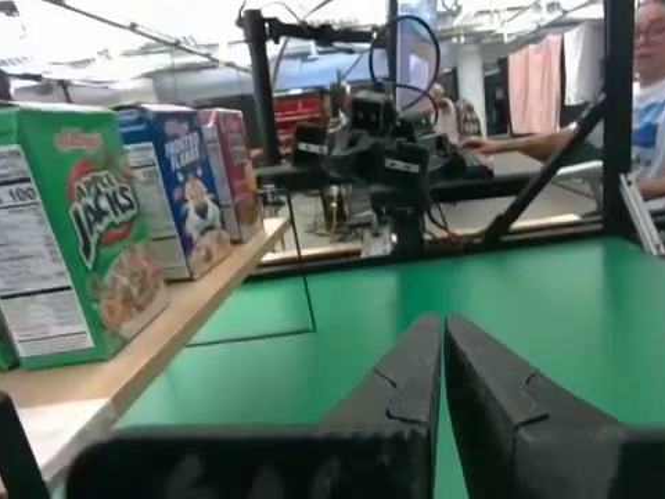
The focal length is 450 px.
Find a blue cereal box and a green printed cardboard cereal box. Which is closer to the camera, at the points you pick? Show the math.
Blue cereal box: at (161, 129), depth ≈ 30.7 cm
Green printed cardboard cereal box: at (43, 193), depth ≈ 19.6 cm
Depths: 19.6 < 30.7
Answer: green printed cardboard cereal box
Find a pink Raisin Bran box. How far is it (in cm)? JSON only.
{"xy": [222, 119], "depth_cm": 40.2}
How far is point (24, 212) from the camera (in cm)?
19.6
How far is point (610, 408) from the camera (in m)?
0.361
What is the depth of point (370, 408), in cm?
6.2
